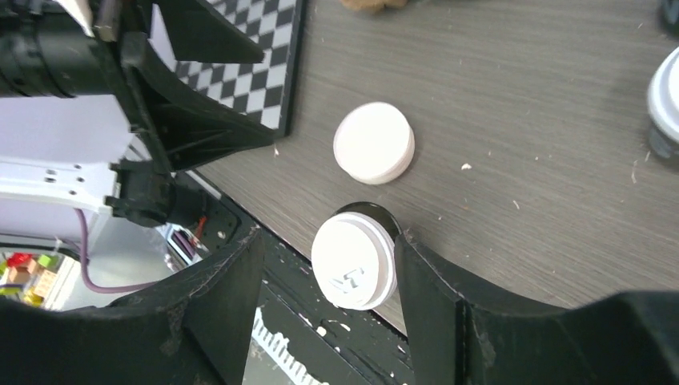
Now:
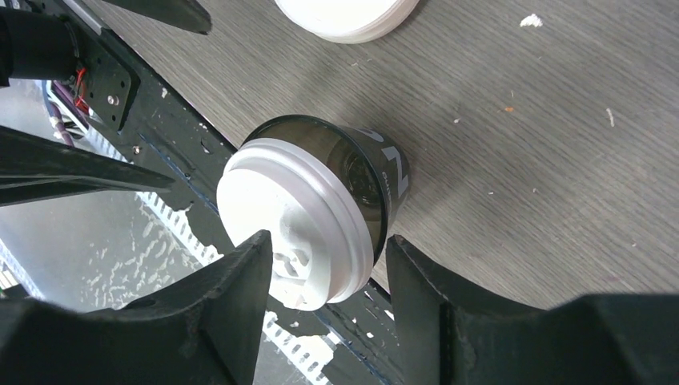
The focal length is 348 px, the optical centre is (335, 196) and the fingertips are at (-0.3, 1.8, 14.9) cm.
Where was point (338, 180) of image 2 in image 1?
[384, 230]
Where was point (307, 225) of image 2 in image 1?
[369, 250]
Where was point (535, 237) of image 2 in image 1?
[499, 278]
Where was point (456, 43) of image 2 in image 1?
[432, 180]
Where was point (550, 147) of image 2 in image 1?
[492, 224]
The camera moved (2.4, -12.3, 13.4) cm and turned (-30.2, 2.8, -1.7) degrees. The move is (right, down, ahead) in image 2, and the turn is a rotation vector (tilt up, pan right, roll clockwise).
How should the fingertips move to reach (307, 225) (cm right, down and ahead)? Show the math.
In image 1: (369, 250)
Lens distortion: small
With the camera's turn undone = (369, 250) rotated by (30.2, -2.8, 1.7) degrees = (354, 61)
Disparity in y = 61 - 225 = -164 px
Pixels from centre = 61 - 196 = -135 px
Depth = (focal length * move down - pixels from centre * move ahead) / disparity = (348 * (-12.3) - (-135) * 13.4) / (-164) = (-4280.4 - (-1809)) / (-164) = -2471.4 / (-164) = 15.1 cm
Right of the camera = (x - centre x) * depth / focal length = (307 - 335) * 15.1 / 348 = -1.2 cm
Down from the camera = (y - centre y) * depth / focal length = (225 - 196) * 15.1 / 348 = 1.3 cm
From the fingertips = (right, down, depth) - fingertips = (-1.2, 1.3, 15.1) - (-0.3, 1.8, 14.9) = (-0.9, -0.5, 0.2) cm
Between the fingers? maybe
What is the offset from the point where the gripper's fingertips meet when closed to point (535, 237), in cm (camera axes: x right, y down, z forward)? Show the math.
In image 1: (499, 278)
Lens distortion: small
With the camera's turn undone = (499, 278) rotated by (30.2, -2.8, 1.7) degrees = (481, 95)
Disparity in y = 95 - 237 = -142 px
Pixels from centre = 95 - 196 = -101 px
Depth = (focal length * move down - pixels from centre * move ahead) / disparity = (348 * (-12.3) - (-101) * 13.4) / (-142) = (-4280.4 - (-1353.4)) / (-142) = -2927 / (-142) = 20.6 cm
Right of the camera ≈ 12.0 cm
Down from the camera ≈ 2.4 cm
From the fingertips = (right, down, depth) - fingertips = (12.0, 2.4, 20.6) - (-0.3, 1.8, 14.9) = (12.3, 0.6, 5.7) cm
Between the fingers? no
